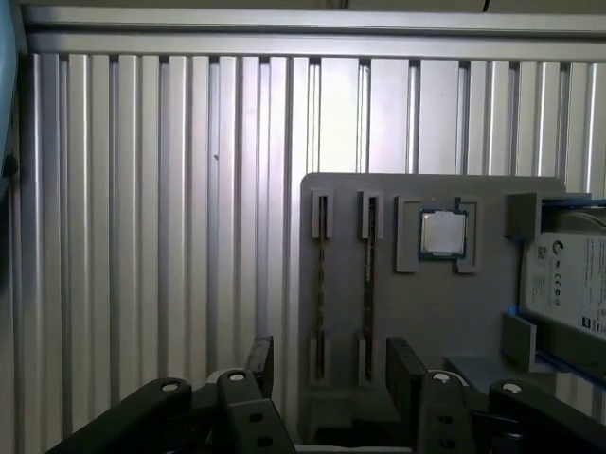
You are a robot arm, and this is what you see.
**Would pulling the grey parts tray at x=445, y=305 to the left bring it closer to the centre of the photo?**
yes

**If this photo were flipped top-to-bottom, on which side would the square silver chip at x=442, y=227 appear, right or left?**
right

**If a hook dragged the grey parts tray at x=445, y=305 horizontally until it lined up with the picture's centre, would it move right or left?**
left

